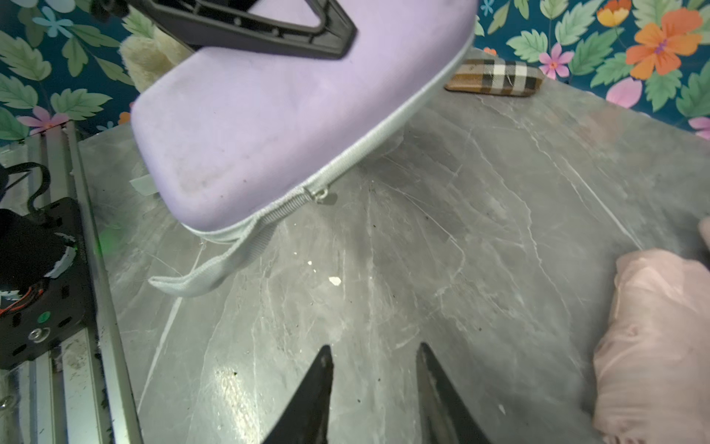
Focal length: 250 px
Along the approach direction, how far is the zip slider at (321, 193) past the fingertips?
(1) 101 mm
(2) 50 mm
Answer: (2) 50 mm
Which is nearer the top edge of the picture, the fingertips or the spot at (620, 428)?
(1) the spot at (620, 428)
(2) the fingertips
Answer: (2) the fingertips
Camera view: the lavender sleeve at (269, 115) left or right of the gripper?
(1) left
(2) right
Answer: (1) left
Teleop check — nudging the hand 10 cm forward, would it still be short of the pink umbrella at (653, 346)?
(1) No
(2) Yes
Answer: (1) No
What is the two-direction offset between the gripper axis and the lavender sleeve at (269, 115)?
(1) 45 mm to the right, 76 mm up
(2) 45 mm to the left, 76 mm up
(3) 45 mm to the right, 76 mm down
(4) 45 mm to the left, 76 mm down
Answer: (2) 45 mm to the left, 76 mm up
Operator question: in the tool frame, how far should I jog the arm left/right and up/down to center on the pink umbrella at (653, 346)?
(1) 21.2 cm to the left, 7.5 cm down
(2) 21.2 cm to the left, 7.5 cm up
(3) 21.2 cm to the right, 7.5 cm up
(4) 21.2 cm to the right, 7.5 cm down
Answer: (4) 21.2 cm to the right, 7.5 cm down
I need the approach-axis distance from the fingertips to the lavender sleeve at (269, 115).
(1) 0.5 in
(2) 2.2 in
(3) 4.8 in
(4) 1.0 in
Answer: (2) 2.2 in
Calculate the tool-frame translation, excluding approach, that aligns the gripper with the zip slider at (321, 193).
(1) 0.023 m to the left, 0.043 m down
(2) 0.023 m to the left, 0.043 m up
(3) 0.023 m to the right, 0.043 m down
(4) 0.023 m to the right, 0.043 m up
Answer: (2) 0.023 m to the left, 0.043 m up
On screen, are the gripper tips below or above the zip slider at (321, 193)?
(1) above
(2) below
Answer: (2) below
